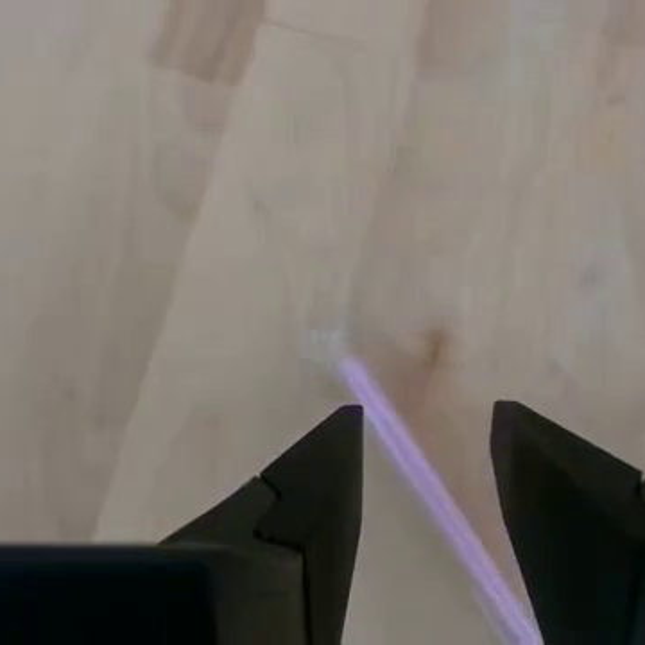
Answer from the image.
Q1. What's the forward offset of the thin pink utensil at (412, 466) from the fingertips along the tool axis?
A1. 3.7 cm

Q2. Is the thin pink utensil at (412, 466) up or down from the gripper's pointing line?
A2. down

